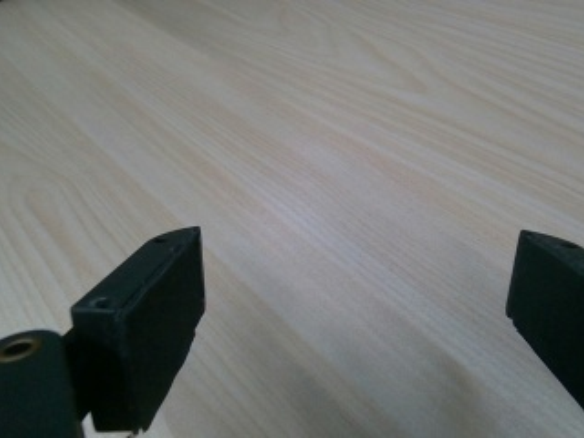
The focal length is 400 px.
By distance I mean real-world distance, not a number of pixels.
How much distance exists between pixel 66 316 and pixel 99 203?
2.01 inches

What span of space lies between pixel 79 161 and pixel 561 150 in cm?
21.7

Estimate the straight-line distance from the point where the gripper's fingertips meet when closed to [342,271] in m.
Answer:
0.032

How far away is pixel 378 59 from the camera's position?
0.215 m

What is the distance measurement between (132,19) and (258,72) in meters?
0.114

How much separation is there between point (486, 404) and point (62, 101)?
0.242 metres

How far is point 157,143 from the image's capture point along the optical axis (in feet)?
0.633

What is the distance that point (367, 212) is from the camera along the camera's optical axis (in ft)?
0.508

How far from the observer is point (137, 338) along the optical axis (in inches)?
2.63

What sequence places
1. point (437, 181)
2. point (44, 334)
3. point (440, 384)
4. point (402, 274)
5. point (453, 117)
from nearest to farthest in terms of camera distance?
1. point (44, 334)
2. point (440, 384)
3. point (402, 274)
4. point (437, 181)
5. point (453, 117)

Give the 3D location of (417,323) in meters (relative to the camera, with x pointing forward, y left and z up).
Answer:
(0.126, -0.041, -0.034)

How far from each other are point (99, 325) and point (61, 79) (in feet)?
0.731

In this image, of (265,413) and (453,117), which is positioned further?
(453,117)

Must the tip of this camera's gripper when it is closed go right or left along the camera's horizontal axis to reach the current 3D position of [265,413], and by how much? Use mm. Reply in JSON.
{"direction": "left", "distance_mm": 24}

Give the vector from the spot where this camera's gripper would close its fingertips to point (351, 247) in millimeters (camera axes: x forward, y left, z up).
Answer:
(35, -6, -4)

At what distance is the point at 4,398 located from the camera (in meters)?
0.052

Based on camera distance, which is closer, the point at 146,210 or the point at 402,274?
the point at 402,274

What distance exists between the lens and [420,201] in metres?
0.155

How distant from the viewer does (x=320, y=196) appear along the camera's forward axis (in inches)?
6.40

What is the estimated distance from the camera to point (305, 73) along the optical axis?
214 millimetres

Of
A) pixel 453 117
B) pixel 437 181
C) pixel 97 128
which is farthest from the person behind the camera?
pixel 97 128

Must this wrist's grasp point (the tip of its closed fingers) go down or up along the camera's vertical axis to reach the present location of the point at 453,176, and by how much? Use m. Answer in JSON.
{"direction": "up", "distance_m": 0.024}

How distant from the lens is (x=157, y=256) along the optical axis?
0.263ft

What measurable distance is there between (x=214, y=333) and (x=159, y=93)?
142 millimetres

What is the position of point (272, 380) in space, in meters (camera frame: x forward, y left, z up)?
(0.122, 0.006, -0.049)

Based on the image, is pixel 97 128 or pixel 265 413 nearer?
pixel 265 413

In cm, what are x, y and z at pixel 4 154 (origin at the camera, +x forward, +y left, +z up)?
(20.0, 13.9, 3.1)
